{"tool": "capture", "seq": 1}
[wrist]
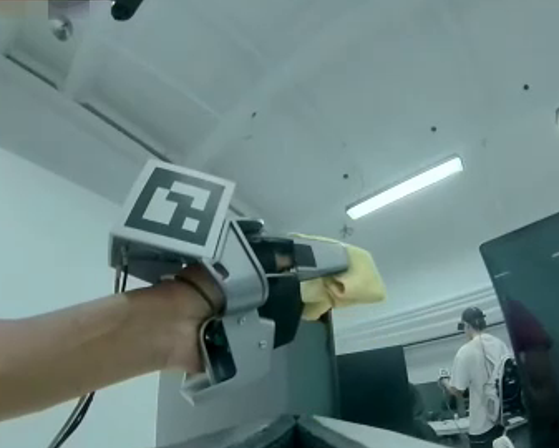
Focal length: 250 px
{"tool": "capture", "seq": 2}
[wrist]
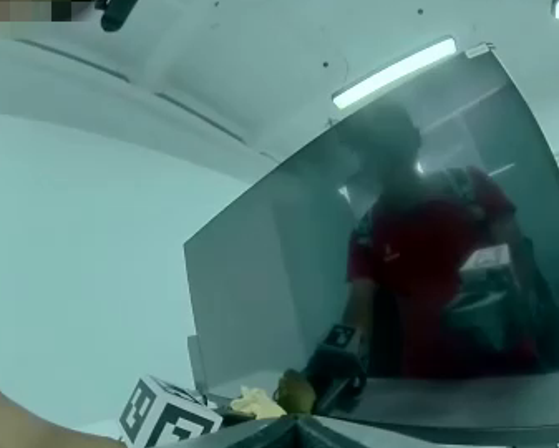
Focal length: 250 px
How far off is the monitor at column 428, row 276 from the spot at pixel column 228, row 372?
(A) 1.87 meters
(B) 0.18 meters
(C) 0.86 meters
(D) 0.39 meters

(D)

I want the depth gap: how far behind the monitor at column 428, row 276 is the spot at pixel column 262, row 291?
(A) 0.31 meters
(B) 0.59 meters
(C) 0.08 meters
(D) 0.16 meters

(D)

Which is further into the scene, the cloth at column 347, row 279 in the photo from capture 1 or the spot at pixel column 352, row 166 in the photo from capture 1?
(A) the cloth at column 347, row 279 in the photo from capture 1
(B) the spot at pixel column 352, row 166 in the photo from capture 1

(B)

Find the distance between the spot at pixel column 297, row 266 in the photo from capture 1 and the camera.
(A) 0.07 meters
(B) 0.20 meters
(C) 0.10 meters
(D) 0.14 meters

(B)

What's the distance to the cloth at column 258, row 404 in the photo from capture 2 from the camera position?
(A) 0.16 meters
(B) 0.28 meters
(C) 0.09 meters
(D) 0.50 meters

(B)

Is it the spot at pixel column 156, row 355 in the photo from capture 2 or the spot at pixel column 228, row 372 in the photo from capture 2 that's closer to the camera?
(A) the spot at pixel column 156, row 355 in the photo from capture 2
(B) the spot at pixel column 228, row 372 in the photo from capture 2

(B)

